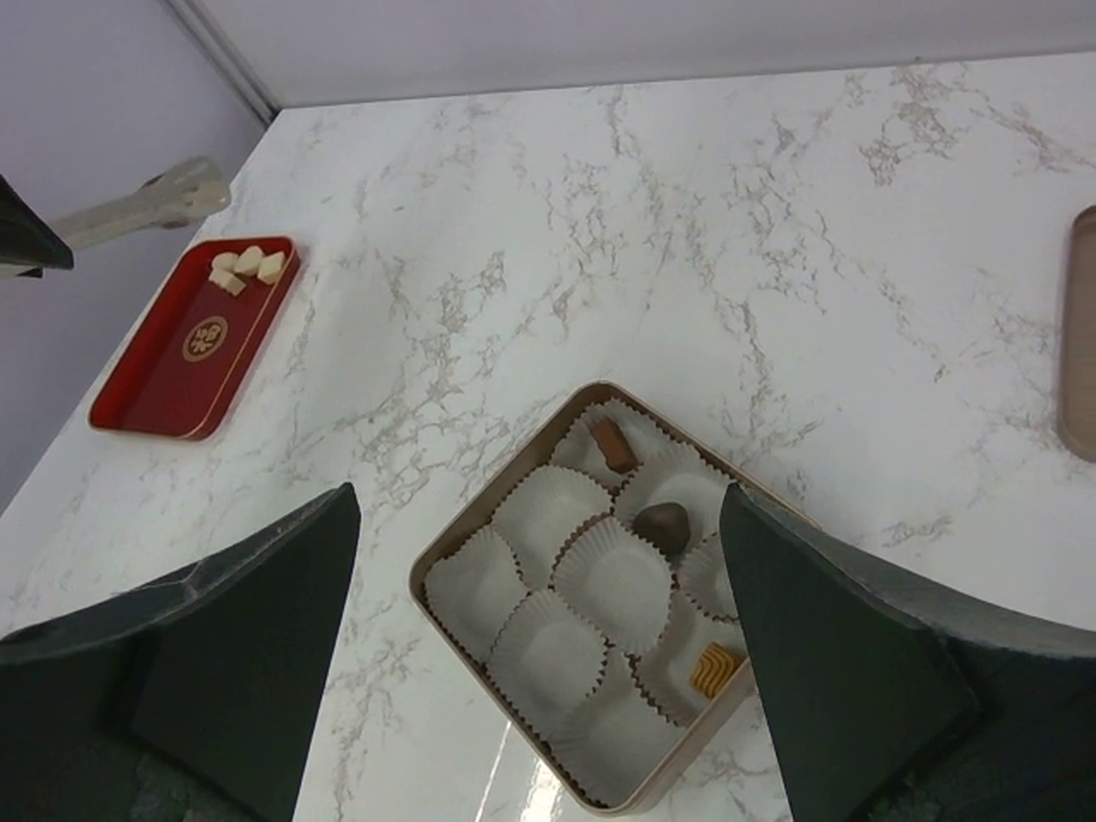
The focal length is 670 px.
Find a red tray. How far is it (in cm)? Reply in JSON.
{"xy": [173, 384], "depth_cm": 66.7}
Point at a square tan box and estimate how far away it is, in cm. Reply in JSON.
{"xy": [538, 449], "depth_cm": 43.9}
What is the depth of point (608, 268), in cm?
55.1
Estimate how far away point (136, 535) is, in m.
0.584
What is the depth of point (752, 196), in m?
0.539
